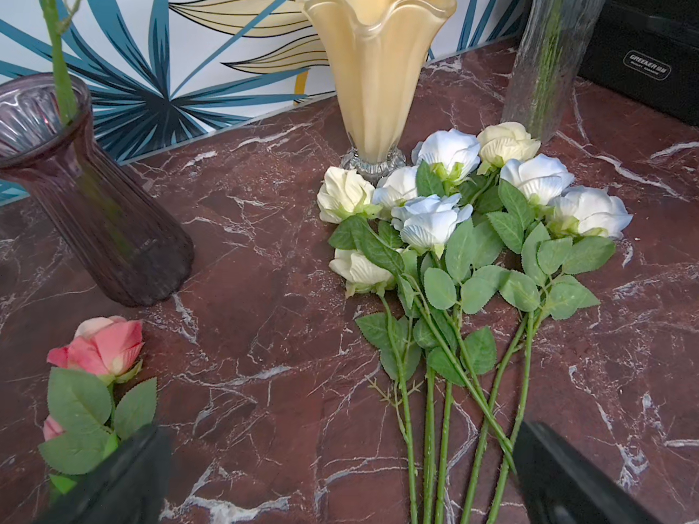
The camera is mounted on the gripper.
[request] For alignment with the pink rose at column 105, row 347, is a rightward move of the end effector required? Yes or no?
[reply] No.
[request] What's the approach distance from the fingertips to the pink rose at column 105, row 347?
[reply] About 7.6 inches, forward only.
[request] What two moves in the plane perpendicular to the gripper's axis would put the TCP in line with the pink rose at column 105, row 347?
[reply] You'd move 8.7 inches to the left and 6.1 inches down.
